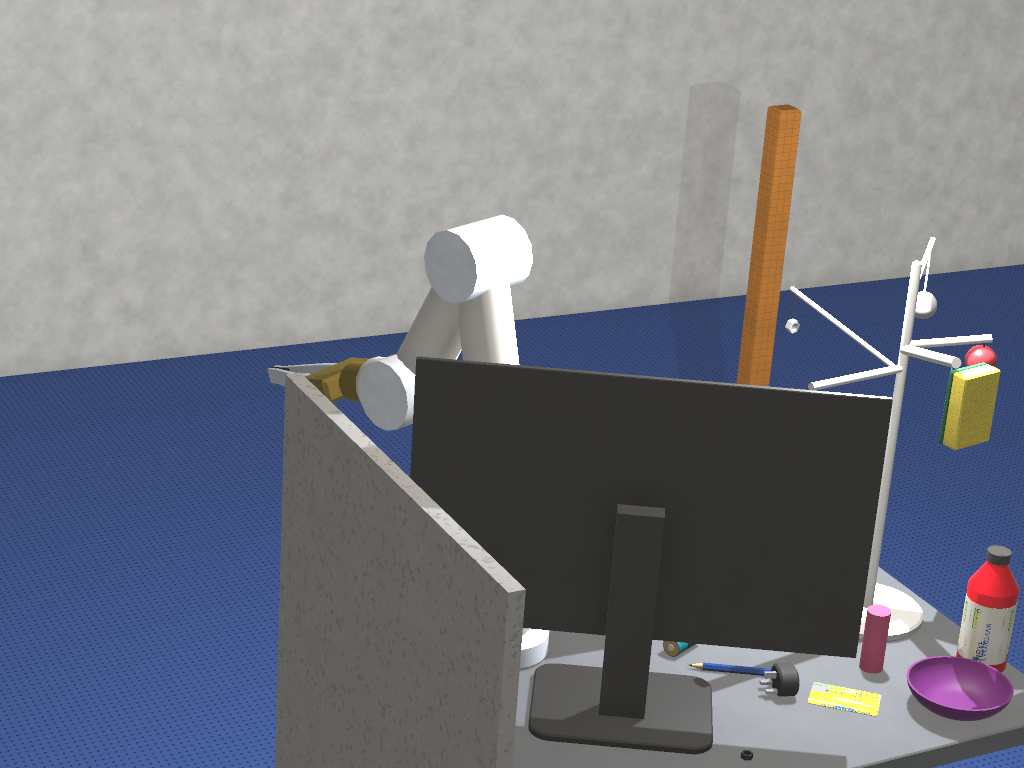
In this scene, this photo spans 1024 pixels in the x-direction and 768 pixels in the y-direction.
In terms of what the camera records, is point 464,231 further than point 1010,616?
No

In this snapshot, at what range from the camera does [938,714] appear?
2718mm

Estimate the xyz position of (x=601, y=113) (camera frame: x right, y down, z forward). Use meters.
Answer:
(0.230, -0.695, 5.720)

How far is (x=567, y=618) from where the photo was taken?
2.655m

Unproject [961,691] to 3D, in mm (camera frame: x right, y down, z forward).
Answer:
(564, 386, 2792)

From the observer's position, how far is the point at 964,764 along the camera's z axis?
13.059 feet

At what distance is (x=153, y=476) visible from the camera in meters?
4.848

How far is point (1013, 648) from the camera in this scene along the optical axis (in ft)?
14.389

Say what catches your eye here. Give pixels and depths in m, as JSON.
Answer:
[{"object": "bowl", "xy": [959, 687], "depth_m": 2.796}, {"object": "charger", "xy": [782, 680], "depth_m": 2.740}]

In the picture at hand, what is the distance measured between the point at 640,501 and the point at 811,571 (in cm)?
21.9

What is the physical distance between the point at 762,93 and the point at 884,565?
5.537 feet

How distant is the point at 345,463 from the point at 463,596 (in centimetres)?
31.5

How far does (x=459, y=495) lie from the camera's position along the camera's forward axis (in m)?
2.602

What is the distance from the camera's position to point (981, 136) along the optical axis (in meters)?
6.279

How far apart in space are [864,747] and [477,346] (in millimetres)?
667

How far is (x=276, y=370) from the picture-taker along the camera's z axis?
9.783 feet

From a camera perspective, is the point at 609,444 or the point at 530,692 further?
the point at 530,692

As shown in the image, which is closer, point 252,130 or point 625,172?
point 252,130
